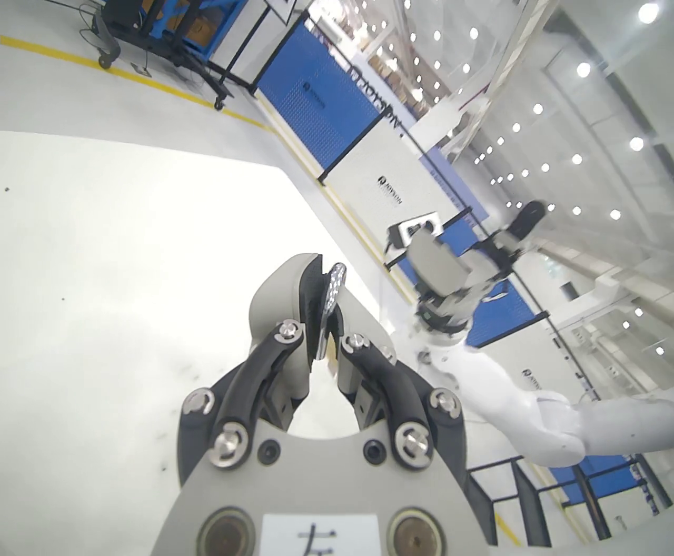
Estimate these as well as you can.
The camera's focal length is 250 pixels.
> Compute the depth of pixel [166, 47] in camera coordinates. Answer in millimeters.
Roughly 1791 millimeters
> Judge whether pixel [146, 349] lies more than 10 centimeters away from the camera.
Yes
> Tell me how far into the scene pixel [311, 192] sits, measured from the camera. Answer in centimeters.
Roughly 280.7 centimeters
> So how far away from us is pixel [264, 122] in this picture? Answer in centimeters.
Roughly 285.9 centimeters
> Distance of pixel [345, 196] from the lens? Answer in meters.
Roughly 3.193 meters
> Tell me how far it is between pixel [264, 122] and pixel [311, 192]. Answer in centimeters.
Roughly 101.9 centimeters
